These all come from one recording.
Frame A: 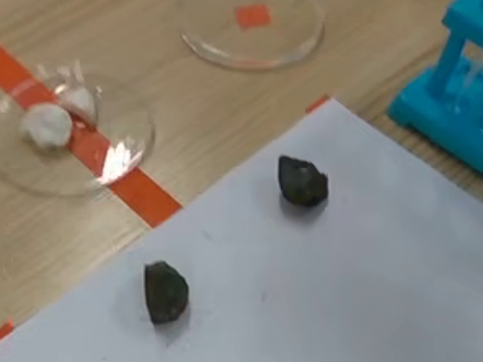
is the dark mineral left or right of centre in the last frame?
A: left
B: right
A
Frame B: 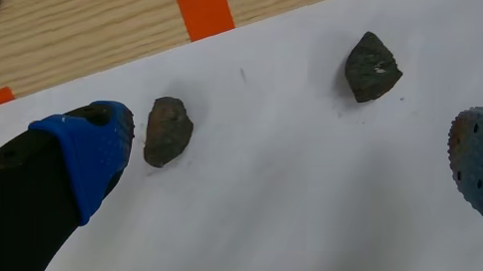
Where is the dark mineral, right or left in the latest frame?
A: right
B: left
A
